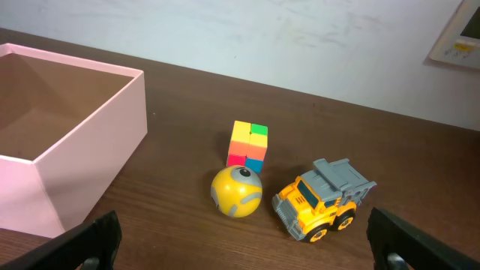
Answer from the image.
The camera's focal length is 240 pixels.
If each object's y is its pixel distance from the top edge of the image, which is nearer zero, the coloured puzzle cube at (247, 149) or the toy truck?
Answer: The coloured puzzle cube.
Cutting away the image from the bottom up, is the toy truck gone before the coloured puzzle cube at (247, 149)?
Answer: Yes.
